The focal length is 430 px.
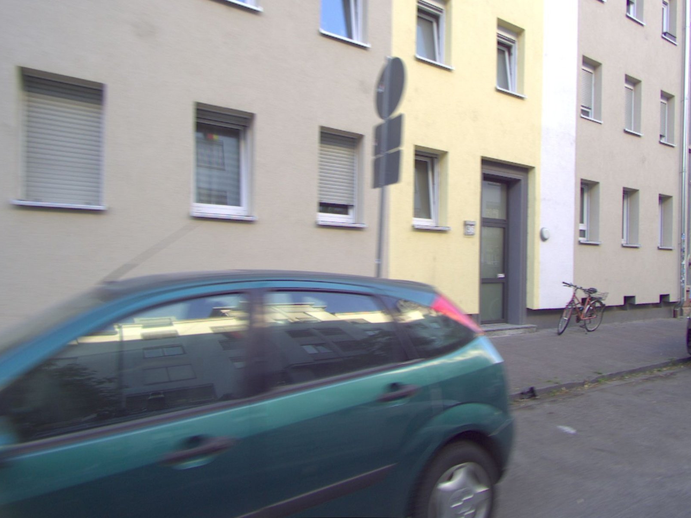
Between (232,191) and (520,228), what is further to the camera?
(520,228)

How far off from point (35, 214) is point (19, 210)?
15 cm

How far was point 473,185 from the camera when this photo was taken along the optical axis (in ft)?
26.3

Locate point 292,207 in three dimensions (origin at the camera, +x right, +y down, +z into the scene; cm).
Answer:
(-77, -72, 618)

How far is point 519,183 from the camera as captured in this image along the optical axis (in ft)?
29.2

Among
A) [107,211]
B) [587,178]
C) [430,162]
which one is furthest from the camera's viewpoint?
[587,178]

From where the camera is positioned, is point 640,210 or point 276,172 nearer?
point 276,172

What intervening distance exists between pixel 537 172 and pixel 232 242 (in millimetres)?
6638

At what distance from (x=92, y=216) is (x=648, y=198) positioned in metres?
12.9

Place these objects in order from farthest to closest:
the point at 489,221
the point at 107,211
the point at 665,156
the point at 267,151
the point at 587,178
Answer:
1. the point at 665,156
2. the point at 587,178
3. the point at 489,221
4. the point at 267,151
5. the point at 107,211

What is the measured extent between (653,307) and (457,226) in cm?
798

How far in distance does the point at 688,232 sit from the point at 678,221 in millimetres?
775

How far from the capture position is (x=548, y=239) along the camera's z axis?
9.21 m

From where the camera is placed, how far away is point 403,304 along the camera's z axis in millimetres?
2230

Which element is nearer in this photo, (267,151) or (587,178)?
(267,151)

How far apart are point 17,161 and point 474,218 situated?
6.94 metres

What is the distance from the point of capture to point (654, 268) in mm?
11486

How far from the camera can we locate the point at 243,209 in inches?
241

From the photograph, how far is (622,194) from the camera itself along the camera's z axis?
36.9ft

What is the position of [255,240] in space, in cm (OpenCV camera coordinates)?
(-124, -24, 594)

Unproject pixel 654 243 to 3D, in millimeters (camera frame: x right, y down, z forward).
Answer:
(8428, -397, 11462)

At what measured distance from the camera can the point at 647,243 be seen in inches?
447

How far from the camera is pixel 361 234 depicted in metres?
6.77
